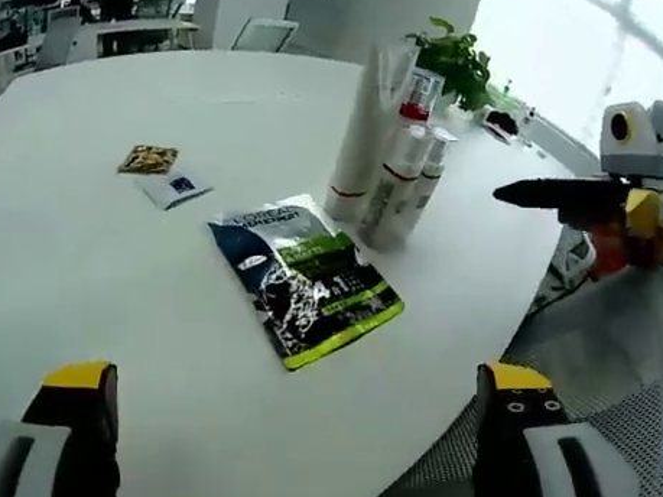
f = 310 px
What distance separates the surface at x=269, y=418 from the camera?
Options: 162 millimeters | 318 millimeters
162 millimeters
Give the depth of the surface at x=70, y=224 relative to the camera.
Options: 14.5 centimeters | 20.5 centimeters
20.5 centimeters
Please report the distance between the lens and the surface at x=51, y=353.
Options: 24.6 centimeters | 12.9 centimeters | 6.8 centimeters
12.9 centimeters
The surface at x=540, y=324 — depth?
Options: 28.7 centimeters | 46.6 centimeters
28.7 centimeters
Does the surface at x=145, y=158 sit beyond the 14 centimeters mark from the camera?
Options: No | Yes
Yes
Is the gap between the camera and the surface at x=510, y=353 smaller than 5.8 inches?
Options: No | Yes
No
